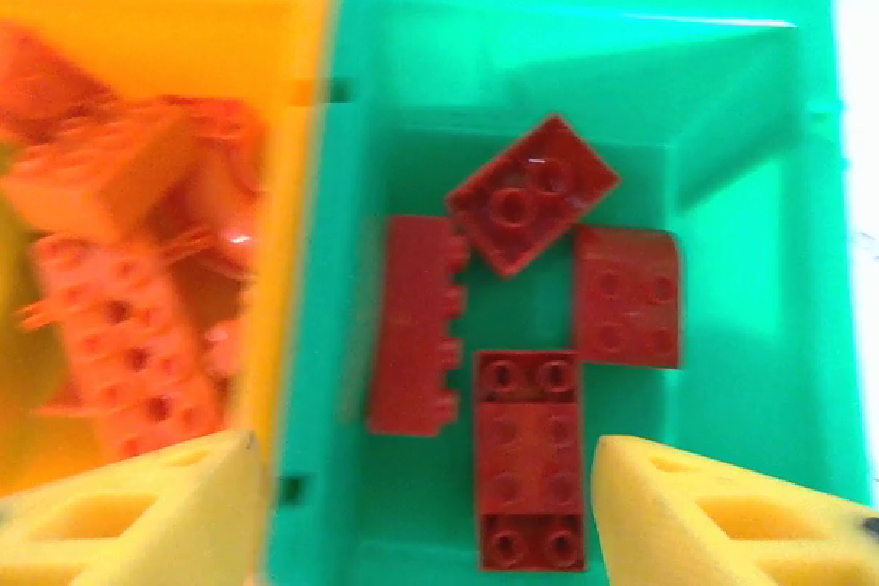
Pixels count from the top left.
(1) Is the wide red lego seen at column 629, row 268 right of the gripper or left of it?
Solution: right
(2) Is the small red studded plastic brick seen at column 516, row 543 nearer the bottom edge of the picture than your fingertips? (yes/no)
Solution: Yes
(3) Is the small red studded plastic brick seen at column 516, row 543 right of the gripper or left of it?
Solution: right
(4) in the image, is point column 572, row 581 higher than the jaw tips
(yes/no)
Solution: No
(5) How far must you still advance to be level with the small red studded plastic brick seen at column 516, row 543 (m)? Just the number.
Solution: 0.041
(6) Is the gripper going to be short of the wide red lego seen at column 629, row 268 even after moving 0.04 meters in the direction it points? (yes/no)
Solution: Yes
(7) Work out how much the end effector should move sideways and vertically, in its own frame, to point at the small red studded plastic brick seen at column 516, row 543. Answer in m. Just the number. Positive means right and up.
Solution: (0.025, -0.073)
